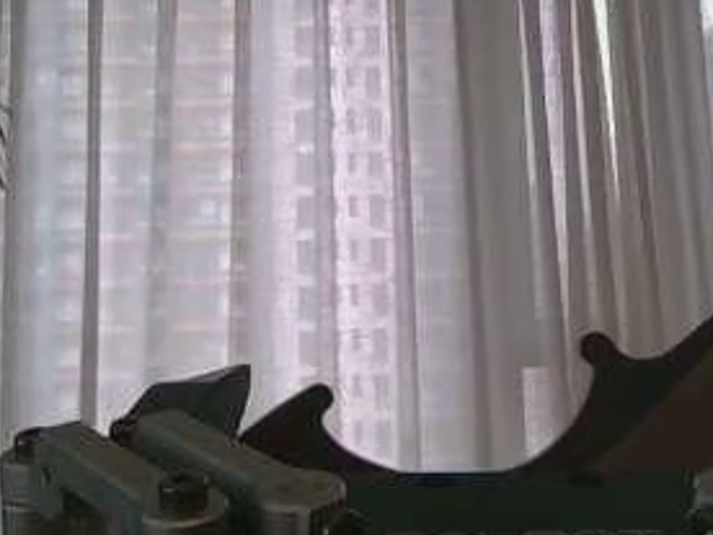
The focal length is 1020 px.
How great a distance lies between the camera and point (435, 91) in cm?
258.9

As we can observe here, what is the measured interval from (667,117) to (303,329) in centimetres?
110.7

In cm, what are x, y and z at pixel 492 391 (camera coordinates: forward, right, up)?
(254.2, 33.8, -29.9)

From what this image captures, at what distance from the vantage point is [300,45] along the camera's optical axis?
2.574 metres

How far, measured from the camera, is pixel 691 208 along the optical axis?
2.629 metres

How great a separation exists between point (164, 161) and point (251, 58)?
33.9cm

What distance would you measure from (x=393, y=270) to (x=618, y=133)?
2.295ft

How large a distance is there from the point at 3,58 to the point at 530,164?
1.344 meters

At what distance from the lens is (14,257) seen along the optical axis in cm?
250.1

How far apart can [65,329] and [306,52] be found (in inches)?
34.94

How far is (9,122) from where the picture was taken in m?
2.524

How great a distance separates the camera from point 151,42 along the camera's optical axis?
2.554m

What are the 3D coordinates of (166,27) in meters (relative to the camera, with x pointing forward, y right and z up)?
(2.551, -0.474, 0.608)

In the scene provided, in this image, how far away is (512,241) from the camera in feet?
8.448

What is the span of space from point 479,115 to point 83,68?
0.997 meters

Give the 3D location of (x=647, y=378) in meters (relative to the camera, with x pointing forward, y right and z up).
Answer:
(1.983, 0.568, -0.213)

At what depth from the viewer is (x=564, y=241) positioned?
2591 mm

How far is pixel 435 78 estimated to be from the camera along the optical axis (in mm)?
2591
